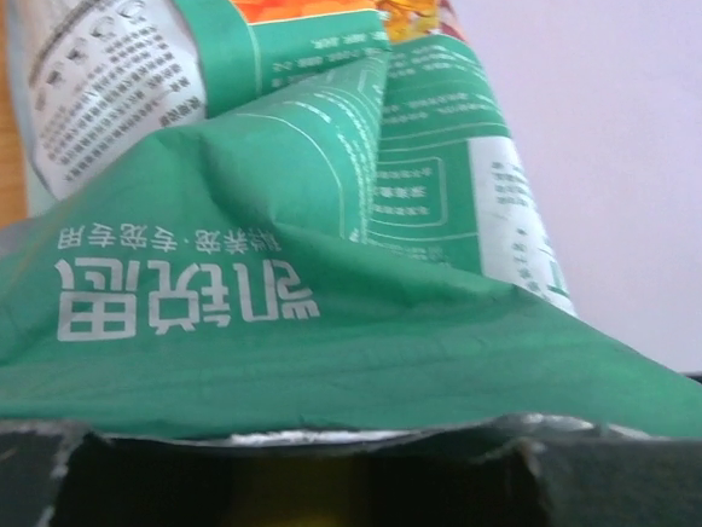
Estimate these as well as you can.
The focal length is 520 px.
The distance from the camera to the spot at (491, 523) is 0.036 meters.
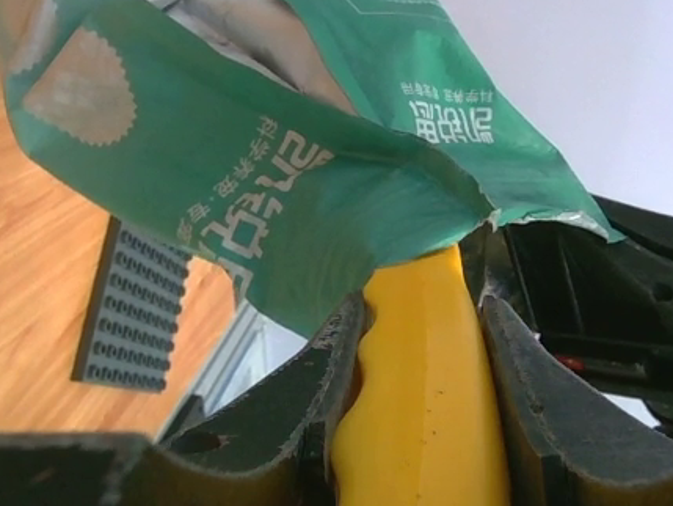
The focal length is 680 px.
The distance from the camera to the spot at (455, 11) is 0.686 meters.
